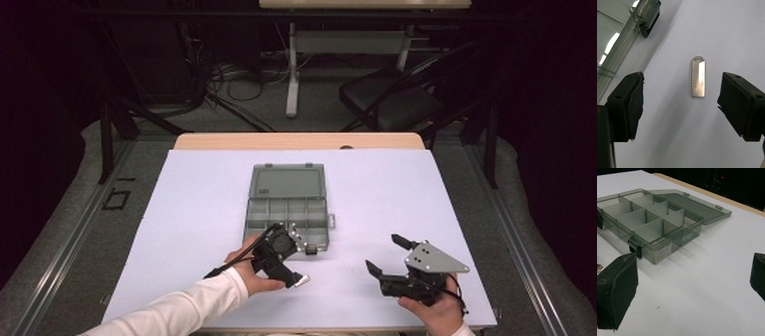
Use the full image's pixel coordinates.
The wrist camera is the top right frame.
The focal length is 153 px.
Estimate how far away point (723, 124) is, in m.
0.15
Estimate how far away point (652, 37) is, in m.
0.15
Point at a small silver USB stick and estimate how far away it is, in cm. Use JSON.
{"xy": [698, 78], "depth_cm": 14.8}
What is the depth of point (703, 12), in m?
0.15
